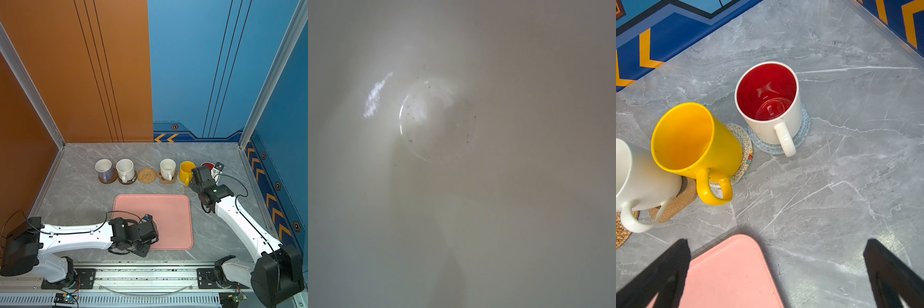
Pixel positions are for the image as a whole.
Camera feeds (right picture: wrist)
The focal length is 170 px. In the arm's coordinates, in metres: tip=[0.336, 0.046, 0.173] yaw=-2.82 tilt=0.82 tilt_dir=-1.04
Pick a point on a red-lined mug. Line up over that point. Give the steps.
Red-lined mug: pixel (770, 107)
Where the gripper would land: (801, 225)
Gap right in the image ≈ -0.041 m
Gap up in the image ≈ 0.169 m
Image right, in the arm's axes = (cos(yaw), sin(yaw)) = (cos(-2.82), sin(-2.82)) = (-0.949, -0.316)
Image up, in the arm's axes = (-sin(yaw), cos(yaw)) = (0.316, -0.949)
Move = gap right * image right + gap up * image up = -0.041 * (-0.949, -0.316) + 0.169 * (0.316, -0.949) = (0.092, -0.147) m
Goal = tip + move = (0.336, 0.046) + (0.092, -0.147) = (0.428, -0.101) m
Length of the move = sqrt(0.092^2 + (-0.147)^2) = 0.173 m
Lined up before moving (within 0.02 m)? 0.173 >= 0.02, so no
